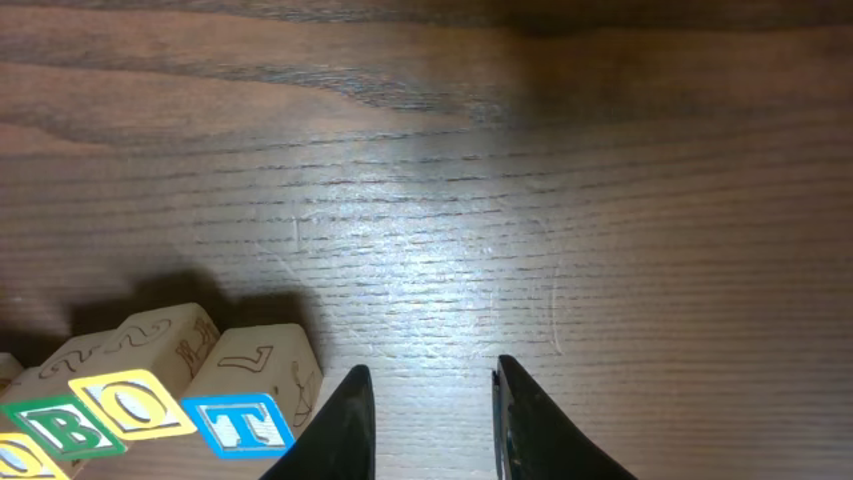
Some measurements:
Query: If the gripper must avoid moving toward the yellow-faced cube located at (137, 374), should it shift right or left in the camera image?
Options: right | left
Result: right
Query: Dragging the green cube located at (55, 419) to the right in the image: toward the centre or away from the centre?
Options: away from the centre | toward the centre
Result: toward the centre
